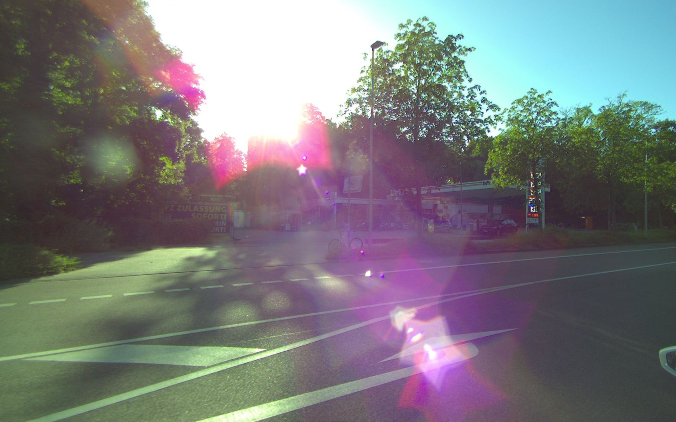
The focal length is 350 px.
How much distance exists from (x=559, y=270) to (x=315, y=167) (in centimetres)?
5106

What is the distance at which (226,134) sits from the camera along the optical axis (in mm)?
52847

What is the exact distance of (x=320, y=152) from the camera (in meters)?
61.3

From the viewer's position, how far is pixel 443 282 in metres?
7.90

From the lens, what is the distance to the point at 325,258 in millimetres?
12937

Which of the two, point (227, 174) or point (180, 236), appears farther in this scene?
point (227, 174)

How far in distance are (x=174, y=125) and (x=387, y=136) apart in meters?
12.5

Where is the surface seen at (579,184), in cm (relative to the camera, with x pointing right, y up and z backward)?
(1765, 204, -2568)

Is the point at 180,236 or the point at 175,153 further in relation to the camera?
the point at 180,236

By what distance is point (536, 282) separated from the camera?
792 cm

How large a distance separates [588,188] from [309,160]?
138 ft

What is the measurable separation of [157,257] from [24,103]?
378 inches

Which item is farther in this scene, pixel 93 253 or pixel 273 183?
pixel 273 183

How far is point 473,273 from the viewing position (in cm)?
949

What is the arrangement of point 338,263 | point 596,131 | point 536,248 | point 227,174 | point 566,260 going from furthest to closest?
point 227,174 → point 596,131 → point 536,248 → point 566,260 → point 338,263

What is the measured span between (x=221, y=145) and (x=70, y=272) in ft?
147

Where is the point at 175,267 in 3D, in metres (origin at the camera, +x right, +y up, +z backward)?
(-4.95, -1.55, -10.37)

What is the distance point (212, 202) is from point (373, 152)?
14953 millimetres

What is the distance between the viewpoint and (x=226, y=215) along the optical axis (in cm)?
2657

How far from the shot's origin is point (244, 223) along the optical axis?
5233 centimetres

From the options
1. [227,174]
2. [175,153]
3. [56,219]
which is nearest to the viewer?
[56,219]

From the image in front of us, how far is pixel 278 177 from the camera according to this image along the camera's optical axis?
55629 millimetres

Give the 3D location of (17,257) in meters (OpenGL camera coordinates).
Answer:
(-8.42, -1.10, -9.04)
